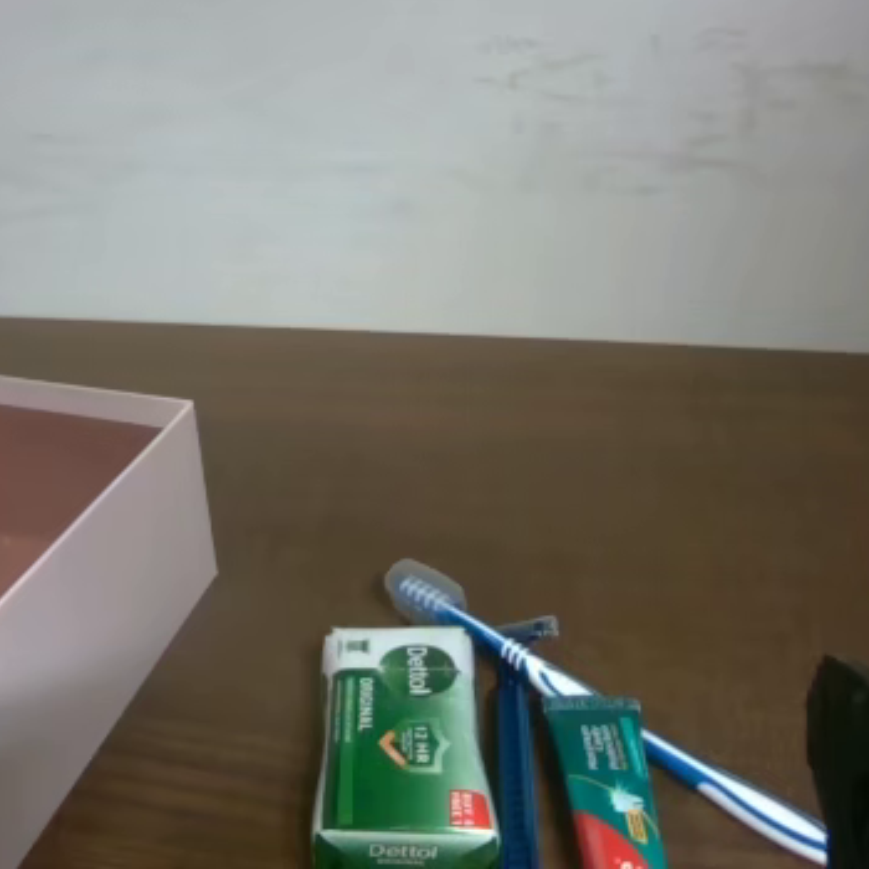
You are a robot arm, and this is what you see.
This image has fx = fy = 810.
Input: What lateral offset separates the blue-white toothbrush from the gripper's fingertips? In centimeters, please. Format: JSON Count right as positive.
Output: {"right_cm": 2.6}
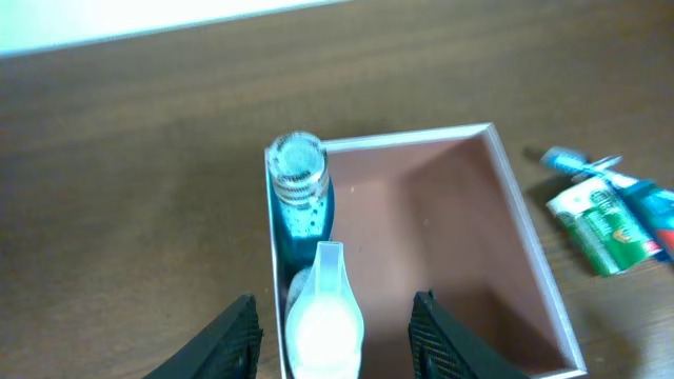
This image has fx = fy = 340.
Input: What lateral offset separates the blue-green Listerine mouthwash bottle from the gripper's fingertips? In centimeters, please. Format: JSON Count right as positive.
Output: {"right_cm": -1.9}
